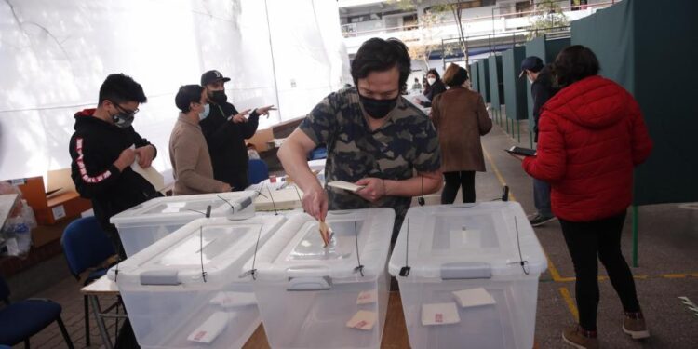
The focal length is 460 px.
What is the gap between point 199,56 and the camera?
20.2 feet

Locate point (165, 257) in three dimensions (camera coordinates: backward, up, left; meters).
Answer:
(-1.52, -0.27, 0.60)

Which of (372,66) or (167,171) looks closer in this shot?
(372,66)

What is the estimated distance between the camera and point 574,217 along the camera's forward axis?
2.29m

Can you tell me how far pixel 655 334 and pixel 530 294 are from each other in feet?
6.75

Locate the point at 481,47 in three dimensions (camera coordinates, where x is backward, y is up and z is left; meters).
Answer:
(-29.92, 8.16, -8.55)

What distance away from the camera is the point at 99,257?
3.19 m

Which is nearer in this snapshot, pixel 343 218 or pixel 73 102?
pixel 343 218

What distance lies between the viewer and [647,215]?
454 centimetres

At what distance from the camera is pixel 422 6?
3050cm

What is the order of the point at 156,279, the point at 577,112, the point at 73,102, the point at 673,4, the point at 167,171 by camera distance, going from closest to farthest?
the point at 156,279 → the point at 577,112 → the point at 673,4 → the point at 73,102 → the point at 167,171

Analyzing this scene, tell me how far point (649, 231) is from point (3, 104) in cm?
587

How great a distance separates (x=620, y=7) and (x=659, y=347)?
222 cm

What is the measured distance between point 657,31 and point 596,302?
1902mm

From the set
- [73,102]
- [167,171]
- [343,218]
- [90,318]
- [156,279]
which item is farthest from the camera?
[167,171]

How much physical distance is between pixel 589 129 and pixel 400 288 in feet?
4.80

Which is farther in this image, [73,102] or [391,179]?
[73,102]

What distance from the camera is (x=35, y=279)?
4.34 metres

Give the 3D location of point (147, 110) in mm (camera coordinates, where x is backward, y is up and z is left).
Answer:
(-5152, 713, 2236)

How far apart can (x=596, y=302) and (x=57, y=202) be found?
4592 mm

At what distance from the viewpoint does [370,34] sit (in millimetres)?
31516

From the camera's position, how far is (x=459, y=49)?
91.0 ft

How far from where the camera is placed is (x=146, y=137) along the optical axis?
5.09 meters
